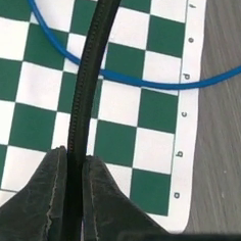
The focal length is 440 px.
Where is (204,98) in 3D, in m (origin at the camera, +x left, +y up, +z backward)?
(-0.080, 0.021, -0.431)

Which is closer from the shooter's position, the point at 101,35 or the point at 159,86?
the point at 101,35

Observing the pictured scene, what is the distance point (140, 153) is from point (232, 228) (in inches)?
4.35

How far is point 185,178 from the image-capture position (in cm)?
40.9

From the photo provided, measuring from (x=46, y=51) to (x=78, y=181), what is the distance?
0.946ft

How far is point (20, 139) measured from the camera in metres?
0.368

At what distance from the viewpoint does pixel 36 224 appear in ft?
0.278

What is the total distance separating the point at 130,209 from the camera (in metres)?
0.096

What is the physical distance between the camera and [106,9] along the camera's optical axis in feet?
0.388

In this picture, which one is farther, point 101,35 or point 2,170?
point 2,170

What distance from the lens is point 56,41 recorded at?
387 millimetres

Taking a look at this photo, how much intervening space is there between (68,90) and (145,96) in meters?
0.072

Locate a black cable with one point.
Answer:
[108,9]

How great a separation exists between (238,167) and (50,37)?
0.214 metres

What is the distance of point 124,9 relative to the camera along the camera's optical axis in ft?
1.378

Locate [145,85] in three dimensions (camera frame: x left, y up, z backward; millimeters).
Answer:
(-22, 32, -409)

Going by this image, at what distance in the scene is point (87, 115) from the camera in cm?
12.9
